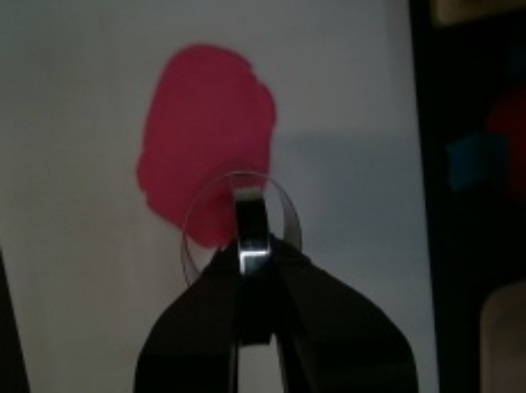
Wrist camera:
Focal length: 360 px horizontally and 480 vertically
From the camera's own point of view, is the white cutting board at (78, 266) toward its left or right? Left
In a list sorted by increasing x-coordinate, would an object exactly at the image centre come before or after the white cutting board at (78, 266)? After
